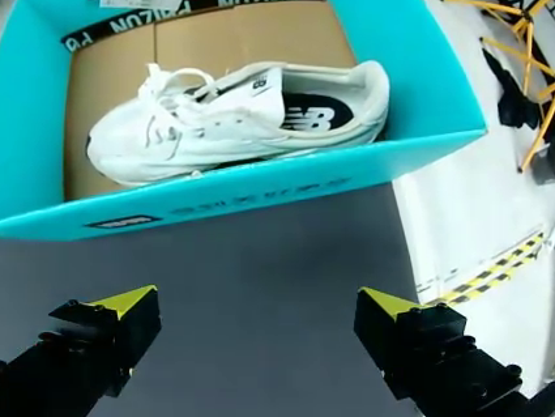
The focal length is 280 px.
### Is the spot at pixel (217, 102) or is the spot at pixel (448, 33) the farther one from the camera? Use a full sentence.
Looking at the spot at pixel (217, 102) and the spot at pixel (448, 33), the one further back is the spot at pixel (448, 33).

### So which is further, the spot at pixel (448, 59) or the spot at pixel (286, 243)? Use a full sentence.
Checking the spot at pixel (448, 59) against the spot at pixel (286, 243), the farther from the camera turns out to be the spot at pixel (286, 243).

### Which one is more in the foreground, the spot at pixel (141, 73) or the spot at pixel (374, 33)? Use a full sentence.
Measured from the camera, the closer of the spot at pixel (141, 73) and the spot at pixel (374, 33) is the spot at pixel (374, 33).

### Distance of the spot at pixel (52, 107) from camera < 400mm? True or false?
True.

